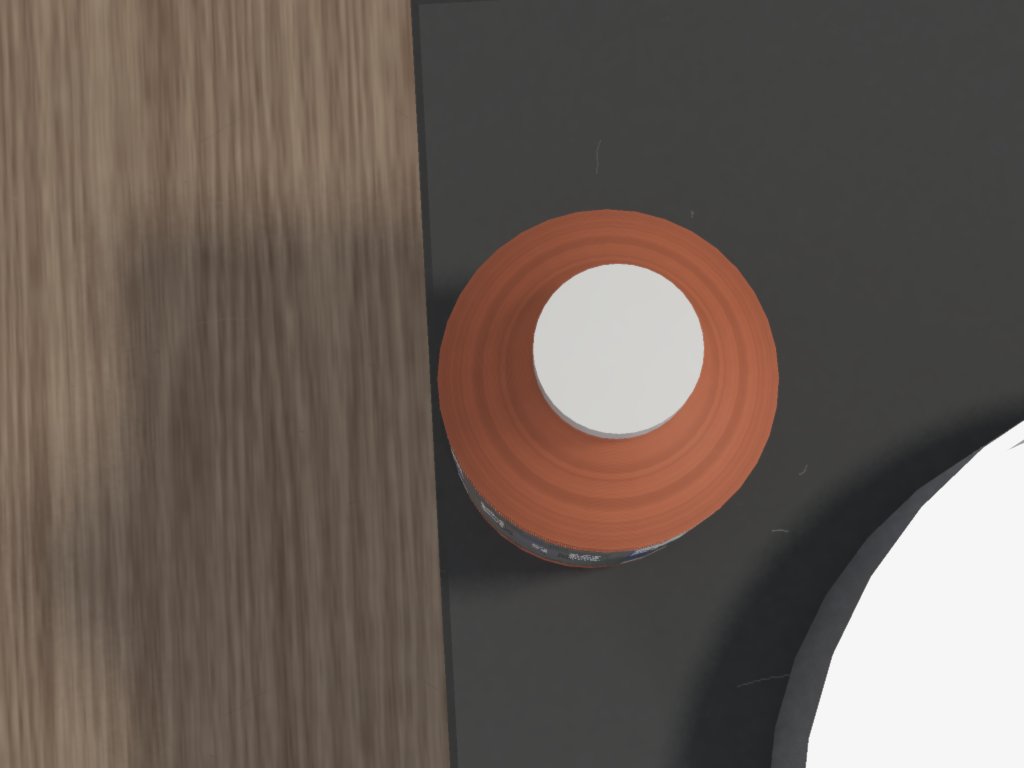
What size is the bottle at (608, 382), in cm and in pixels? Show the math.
Physical span ≈ 6.6 cm
Endpoints: (453, 456), (762, 309)
Apparent span = √((762 - 453)² + (456 - 309)²) = 342 px
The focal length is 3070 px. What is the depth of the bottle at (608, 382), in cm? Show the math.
Distance from the camera = focal length × physical span / apparent span = 3070 × 6.6 / 342 = 59.2 cm
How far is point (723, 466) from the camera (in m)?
0.588
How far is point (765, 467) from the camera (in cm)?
73.6
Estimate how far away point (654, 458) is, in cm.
57.1
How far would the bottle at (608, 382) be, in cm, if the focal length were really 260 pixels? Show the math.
Distance from the camera = focal length × physical span / apparent span = 260 × 6.6 / 342 = 5.0 cm
